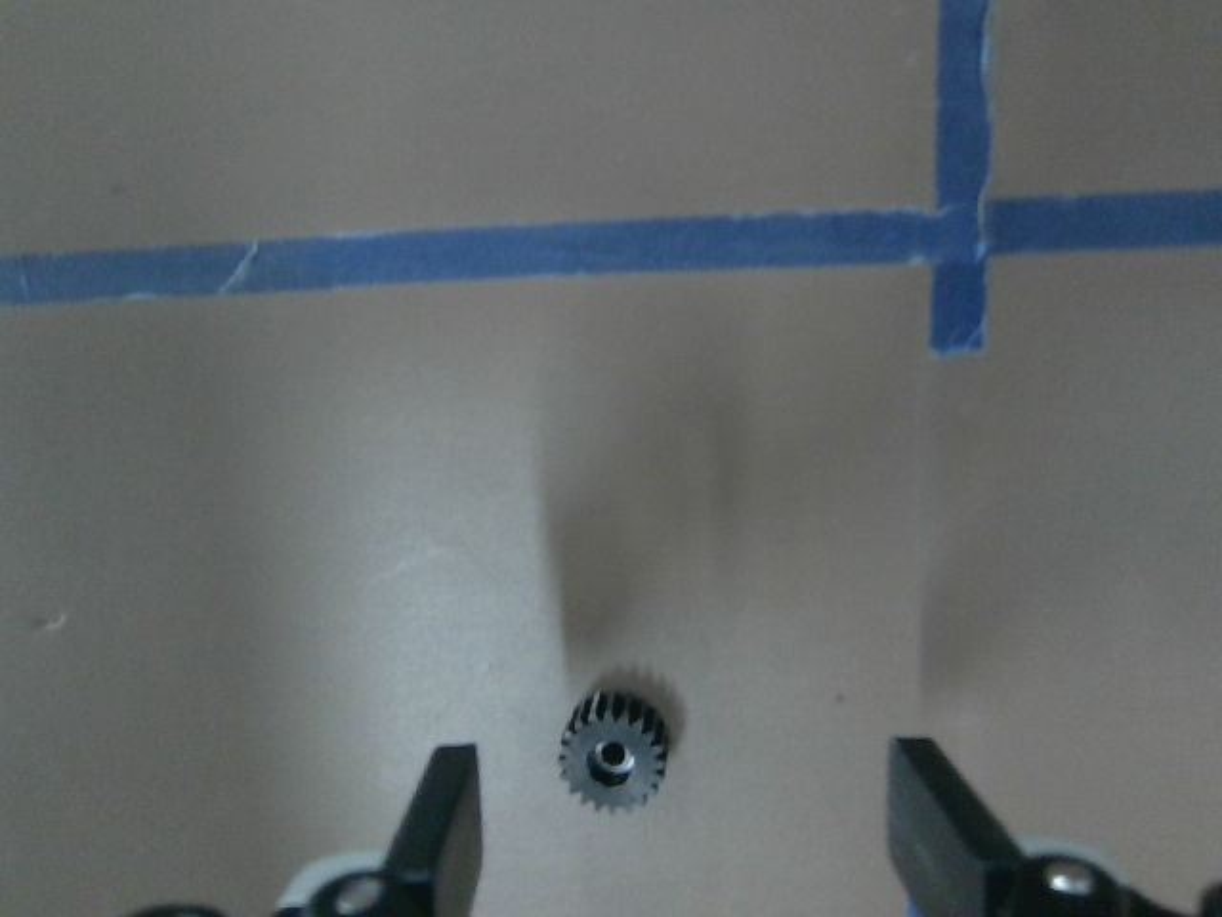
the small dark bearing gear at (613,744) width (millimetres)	21
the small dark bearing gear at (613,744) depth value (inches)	7.1
